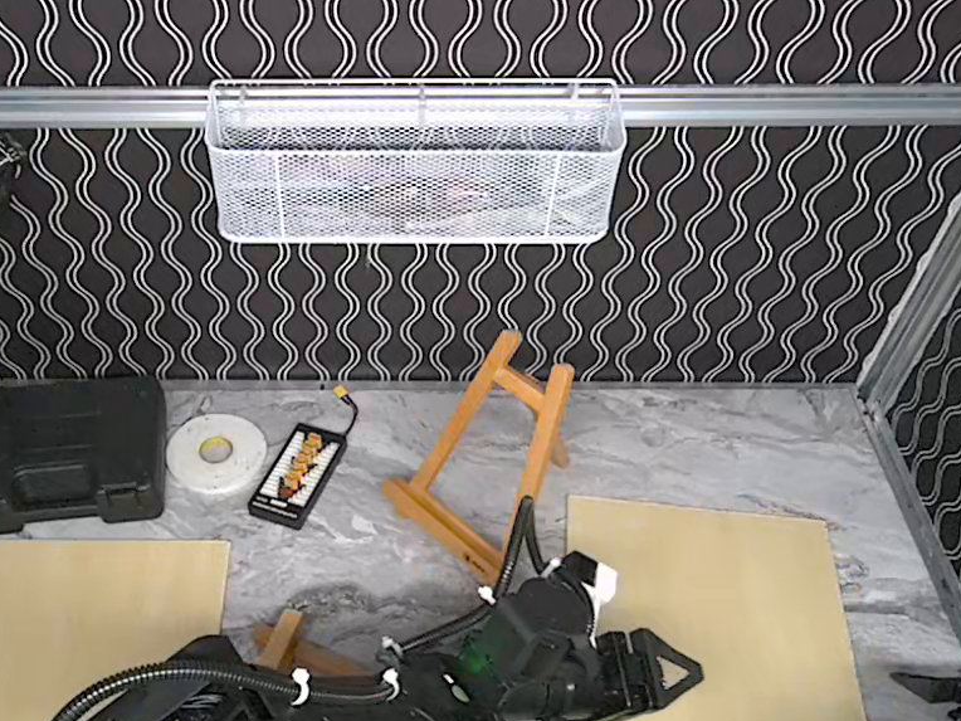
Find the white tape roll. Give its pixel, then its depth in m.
(215, 457), 1.152 m
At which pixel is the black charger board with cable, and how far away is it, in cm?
(287, 493), 109.8 cm
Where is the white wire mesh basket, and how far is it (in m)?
(354, 155), 0.610 m
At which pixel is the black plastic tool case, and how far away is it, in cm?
(32, 454), 108.2 cm
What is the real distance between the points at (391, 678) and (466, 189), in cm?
56.2
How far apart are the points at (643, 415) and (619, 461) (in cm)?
9.0
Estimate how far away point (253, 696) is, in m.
0.536
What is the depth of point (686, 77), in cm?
95.4
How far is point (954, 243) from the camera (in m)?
1.064
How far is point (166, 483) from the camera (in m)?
1.131
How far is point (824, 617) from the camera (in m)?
1.019
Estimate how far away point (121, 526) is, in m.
1.086
